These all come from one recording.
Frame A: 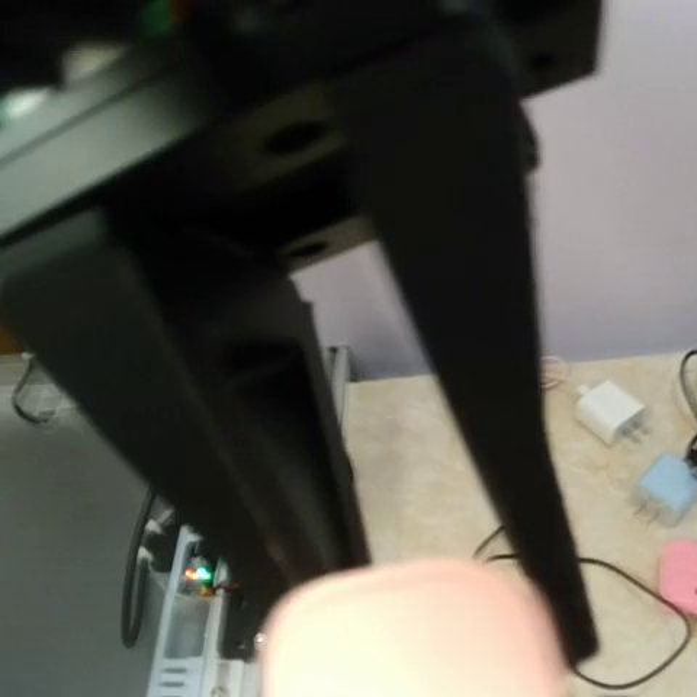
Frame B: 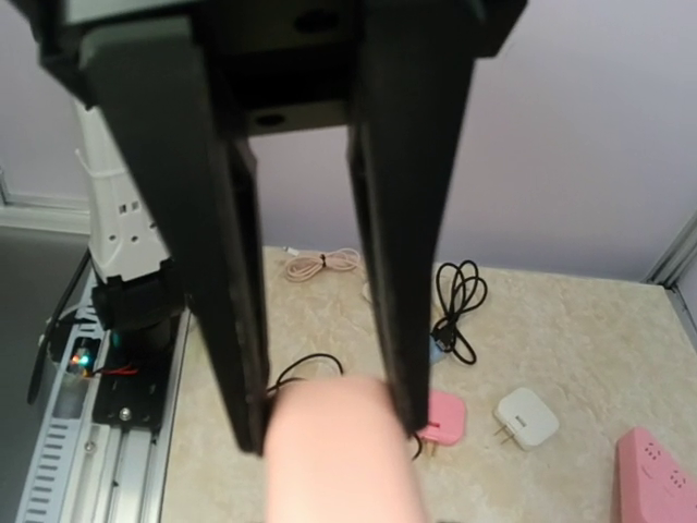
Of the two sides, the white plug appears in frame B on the right.
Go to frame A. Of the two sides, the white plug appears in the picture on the right.
